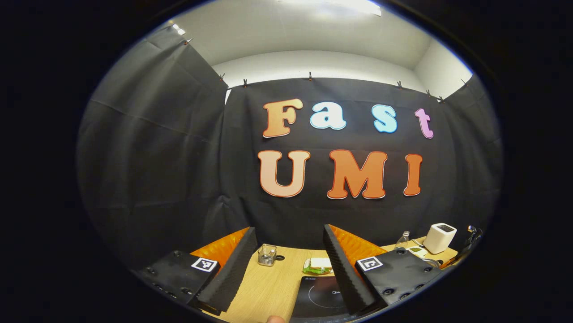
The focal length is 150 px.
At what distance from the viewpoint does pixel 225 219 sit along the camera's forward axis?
79.9 cm

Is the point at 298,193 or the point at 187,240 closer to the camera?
the point at 187,240

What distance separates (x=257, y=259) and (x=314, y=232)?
1.229 ft

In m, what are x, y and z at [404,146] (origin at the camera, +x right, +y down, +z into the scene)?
(0.742, -0.118, 0.664)

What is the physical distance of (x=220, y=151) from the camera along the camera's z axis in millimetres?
873

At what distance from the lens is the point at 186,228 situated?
497 millimetres

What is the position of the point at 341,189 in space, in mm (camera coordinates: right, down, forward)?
(307, 161, 733)

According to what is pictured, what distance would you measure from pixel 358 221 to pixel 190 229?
91.6 centimetres

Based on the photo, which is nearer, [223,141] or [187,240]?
[187,240]

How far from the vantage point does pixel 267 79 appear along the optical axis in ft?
3.578

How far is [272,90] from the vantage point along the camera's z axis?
0.916m

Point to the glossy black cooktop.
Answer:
(320, 296)

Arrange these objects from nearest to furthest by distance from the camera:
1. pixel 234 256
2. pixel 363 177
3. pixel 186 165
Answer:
pixel 234 256
pixel 186 165
pixel 363 177

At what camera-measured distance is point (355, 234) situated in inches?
27.45

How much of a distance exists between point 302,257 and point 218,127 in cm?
105.4

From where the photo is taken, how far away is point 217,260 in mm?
72

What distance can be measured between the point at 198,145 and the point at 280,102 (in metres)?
0.605

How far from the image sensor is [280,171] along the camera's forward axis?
2.700 ft
